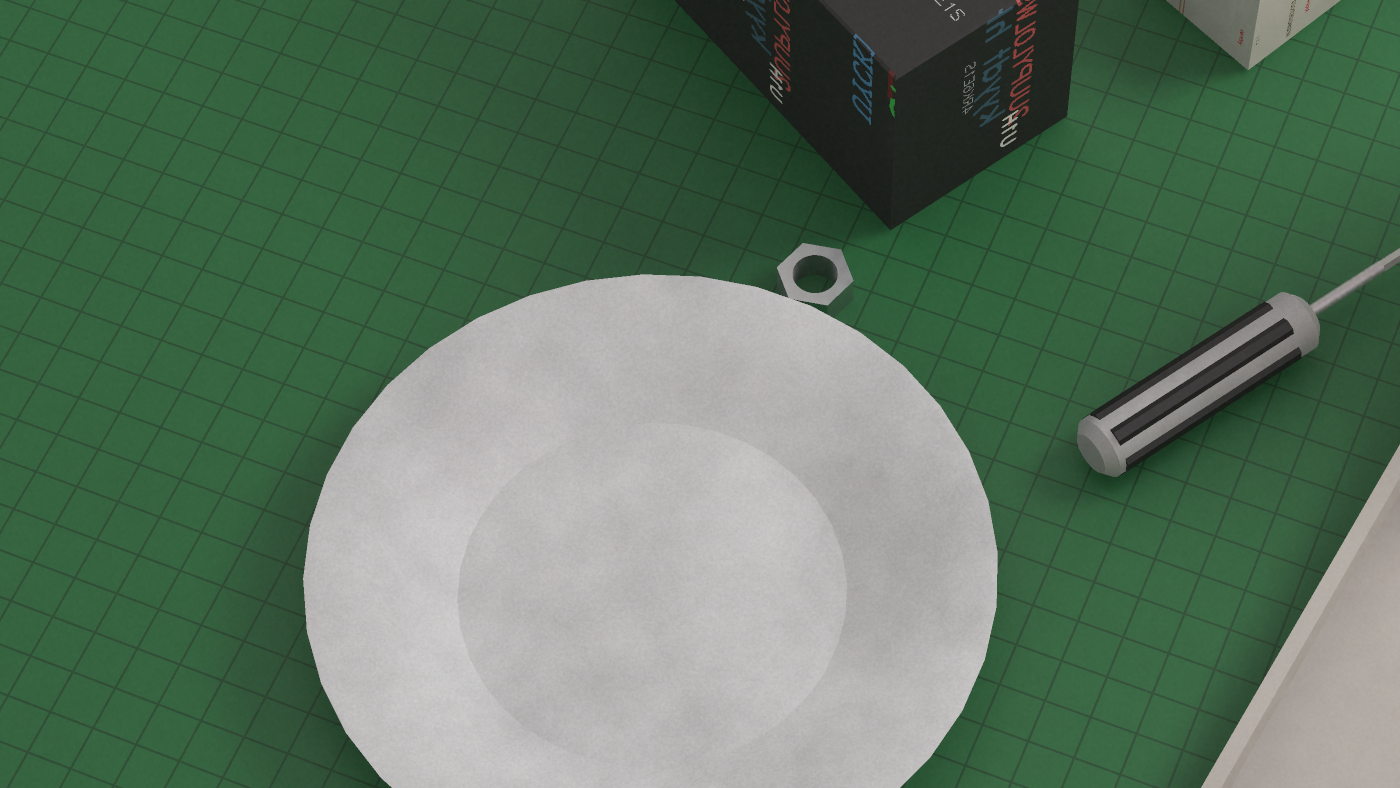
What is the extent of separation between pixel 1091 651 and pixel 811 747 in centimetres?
8.3

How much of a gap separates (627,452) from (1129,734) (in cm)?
16.0

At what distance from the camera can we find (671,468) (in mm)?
1049

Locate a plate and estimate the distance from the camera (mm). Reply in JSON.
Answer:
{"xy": [651, 551], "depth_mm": 1036}

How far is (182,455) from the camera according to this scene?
106.0cm

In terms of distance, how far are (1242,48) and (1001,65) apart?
0.299 feet

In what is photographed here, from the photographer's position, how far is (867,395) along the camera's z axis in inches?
41.24

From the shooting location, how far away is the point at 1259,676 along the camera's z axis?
1016mm

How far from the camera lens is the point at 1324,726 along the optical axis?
100.5 cm

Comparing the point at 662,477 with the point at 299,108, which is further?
the point at 299,108

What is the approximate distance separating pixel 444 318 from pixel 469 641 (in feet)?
0.349

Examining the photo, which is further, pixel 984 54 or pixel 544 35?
pixel 544 35

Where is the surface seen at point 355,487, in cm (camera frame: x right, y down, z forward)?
(-9.4, 2.5, 103.5)

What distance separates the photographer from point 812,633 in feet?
3.352

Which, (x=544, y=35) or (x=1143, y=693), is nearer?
(x=1143, y=693)

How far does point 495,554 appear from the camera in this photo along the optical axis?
1037mm

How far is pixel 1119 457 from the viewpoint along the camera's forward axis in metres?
1.035

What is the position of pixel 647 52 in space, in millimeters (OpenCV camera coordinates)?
(-16, -102, 1128)

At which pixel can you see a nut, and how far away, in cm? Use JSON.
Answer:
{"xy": [817, 265], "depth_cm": 108.2}
